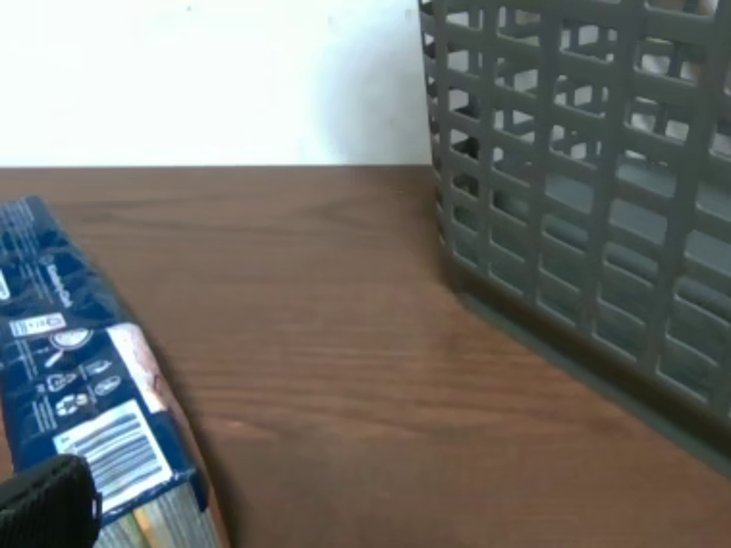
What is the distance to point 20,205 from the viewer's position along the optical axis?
0.39 meters

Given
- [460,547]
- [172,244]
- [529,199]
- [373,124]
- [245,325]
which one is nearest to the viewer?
[460,547]

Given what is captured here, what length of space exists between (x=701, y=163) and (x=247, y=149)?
468 mm

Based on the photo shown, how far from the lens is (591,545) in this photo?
27.1cm

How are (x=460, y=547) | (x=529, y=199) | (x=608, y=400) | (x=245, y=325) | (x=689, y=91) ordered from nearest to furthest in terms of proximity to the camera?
(x=689, y=91)
(x=460, y=547)
(x=529, y=199)
(x=608, y=400)
(x=245, y=325)

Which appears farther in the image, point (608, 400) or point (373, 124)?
point (373, 124)

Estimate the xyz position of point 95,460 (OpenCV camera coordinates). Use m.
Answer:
(-0.094, 0.065, 0.223)

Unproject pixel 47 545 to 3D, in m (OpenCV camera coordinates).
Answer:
(-0.040, 0.034, 0.079)

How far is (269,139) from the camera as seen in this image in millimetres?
615

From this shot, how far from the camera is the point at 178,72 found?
581 millimetres

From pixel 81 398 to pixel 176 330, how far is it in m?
0.15

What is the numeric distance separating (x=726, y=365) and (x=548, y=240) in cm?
10.0

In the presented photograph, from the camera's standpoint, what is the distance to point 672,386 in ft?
0.95

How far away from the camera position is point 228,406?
34.7 cm

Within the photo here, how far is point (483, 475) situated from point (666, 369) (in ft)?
0.33

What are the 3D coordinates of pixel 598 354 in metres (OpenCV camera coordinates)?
(0.125, 0.043, 0.329)

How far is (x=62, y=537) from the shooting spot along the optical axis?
0.08 meters

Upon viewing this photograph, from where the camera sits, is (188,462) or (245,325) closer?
(188,462)

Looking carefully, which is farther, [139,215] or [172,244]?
[139,215]

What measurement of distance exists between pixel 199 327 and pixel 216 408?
78mm

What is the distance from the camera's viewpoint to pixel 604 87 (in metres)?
0.25

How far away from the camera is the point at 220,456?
1.043ft

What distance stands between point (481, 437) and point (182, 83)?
43.5 cm
